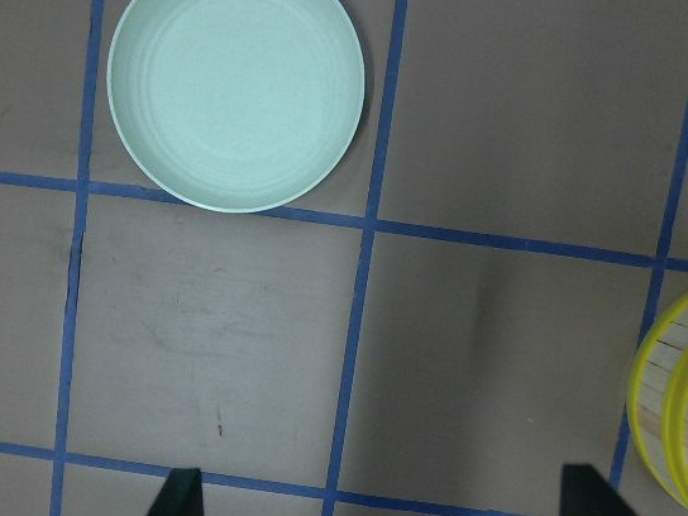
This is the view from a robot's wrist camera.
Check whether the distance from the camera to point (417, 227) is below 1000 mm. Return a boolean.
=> True
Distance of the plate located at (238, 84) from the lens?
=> The plate located at (238, 84) appears at a camera distance of 475 mm.
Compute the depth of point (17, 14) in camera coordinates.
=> Measured from the camera, point (17, 14) is 475 mm away.
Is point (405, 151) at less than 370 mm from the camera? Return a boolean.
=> False
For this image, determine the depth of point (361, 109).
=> Seen from the camera, point (361, 109) lies at a depth of 464 mm.
